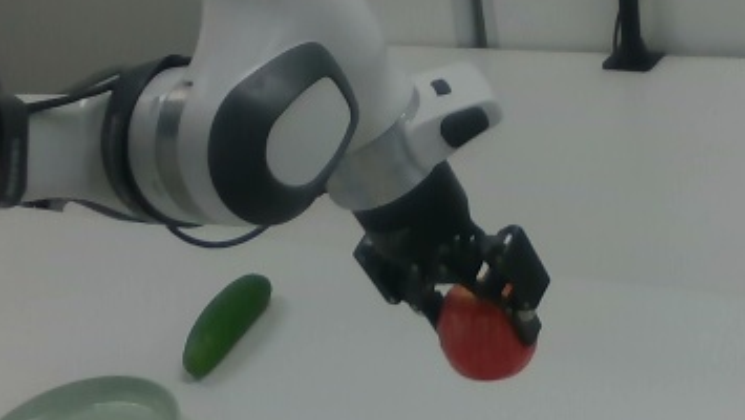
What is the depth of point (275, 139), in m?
0.714
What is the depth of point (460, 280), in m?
0.900
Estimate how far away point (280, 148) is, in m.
0.717
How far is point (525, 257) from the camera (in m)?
0.883
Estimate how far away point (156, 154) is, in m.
0.732
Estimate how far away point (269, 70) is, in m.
0.721
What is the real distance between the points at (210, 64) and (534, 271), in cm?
28.5
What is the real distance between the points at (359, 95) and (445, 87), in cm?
7.5
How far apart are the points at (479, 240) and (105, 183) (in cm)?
25.6
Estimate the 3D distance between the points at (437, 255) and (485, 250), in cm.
3.8
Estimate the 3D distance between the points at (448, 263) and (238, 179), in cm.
21.9
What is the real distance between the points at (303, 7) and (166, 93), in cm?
9.3
